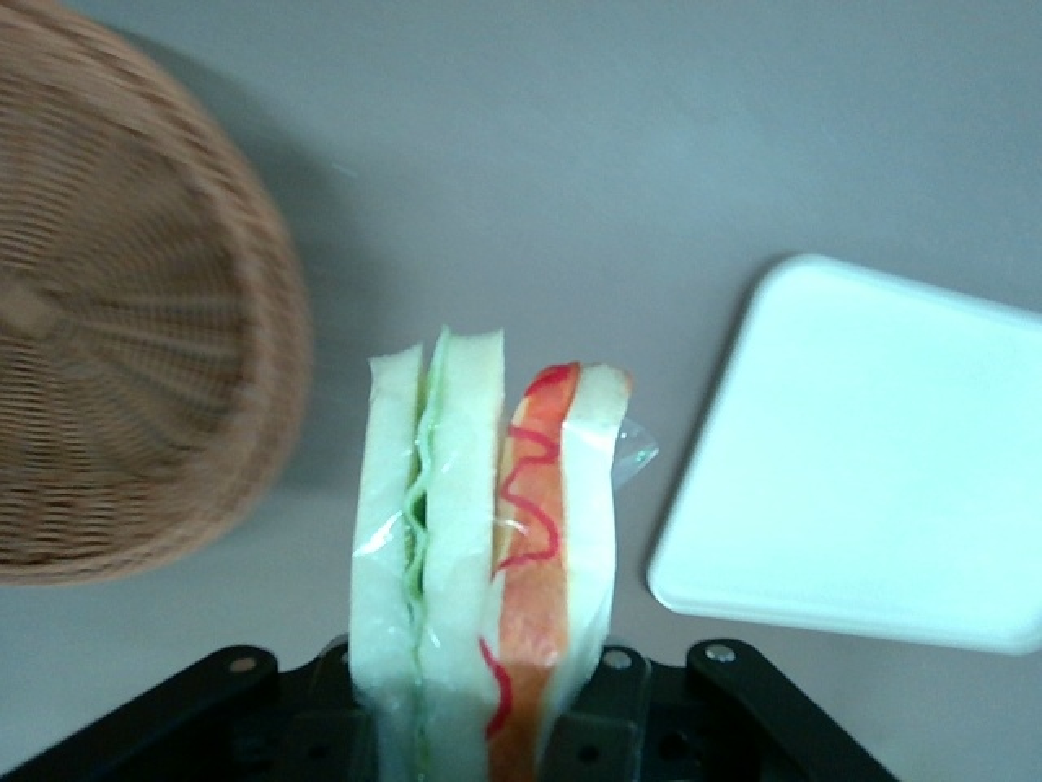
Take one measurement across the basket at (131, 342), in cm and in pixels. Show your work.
True size: about 24.7 cm
Edges: (155, 64), (155, 564)
Size in pixels = 564 - 64 = 500 px
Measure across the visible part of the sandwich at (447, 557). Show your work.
True size: about 4.4 cm
Edges: (354, 550), (614, 570)
Size in pixels = sqrt((614 - 354)^2 + (570 - 550)^2) = 261 px
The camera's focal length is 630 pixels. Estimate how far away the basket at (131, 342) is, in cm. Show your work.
Depth = focal length * true size / size in pixels = 630 * 24.7 / 500 = 31.1 cm
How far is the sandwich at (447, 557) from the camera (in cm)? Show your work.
Depth = focal length * true size / size in pixels = 630 * 4.4 / 261 = 10.6 cm
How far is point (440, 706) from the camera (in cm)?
9.7
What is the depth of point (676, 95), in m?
0.337
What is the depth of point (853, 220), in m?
0.377
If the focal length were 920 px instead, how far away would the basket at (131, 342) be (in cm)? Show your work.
Depth = focal length * true size / size in pixels = 920 * 24.7 / 500 = 45.4 cm
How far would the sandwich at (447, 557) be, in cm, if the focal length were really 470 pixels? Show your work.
Depth = focal length * true size / size in pixels = 470 * 4.4 / 261 = 7.9 cm
